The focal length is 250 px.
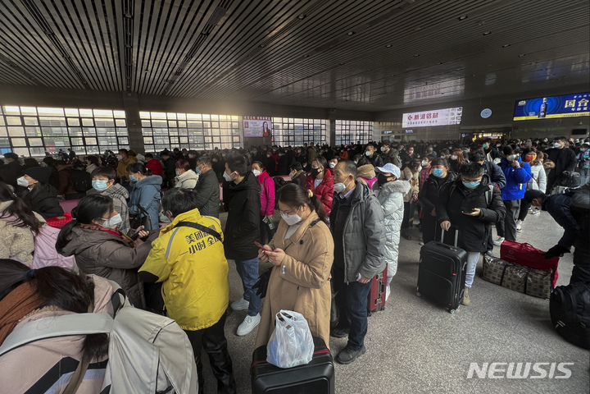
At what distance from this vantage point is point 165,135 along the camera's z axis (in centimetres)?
1803

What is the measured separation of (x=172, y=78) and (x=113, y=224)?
11722 mm

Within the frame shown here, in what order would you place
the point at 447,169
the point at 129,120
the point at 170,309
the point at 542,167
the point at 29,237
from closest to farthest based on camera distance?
the point at 170,309 < the point at 29,237 < the point at 447,169 < the point at 542,167 < the point at 129,120

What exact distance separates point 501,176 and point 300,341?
4.51 meters

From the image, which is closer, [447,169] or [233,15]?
[447,169]

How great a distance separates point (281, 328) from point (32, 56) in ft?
39.7

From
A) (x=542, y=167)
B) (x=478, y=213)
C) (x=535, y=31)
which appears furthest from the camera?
(x=535, y=31)

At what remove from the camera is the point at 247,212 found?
2551mm

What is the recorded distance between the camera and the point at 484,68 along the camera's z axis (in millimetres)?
11133

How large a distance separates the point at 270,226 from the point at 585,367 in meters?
3.51

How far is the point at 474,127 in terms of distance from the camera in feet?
69.0

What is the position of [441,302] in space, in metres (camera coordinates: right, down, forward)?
(1.74, 1.26, 2.99)

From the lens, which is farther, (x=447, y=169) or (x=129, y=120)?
(x=129, y=120)

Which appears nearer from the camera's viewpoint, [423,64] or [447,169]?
[447,169]

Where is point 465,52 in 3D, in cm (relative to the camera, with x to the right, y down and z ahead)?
(600, -508, 880)

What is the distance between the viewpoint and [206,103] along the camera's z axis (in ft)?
59.1

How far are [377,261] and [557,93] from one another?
919 inches

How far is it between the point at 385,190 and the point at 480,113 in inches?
919

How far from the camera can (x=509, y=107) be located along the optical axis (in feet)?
61.8

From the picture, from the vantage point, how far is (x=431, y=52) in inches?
350

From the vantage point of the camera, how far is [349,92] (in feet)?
52.6

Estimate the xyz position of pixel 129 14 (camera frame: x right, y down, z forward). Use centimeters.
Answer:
(-371, -407, 560)

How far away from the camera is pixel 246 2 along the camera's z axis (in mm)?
5371
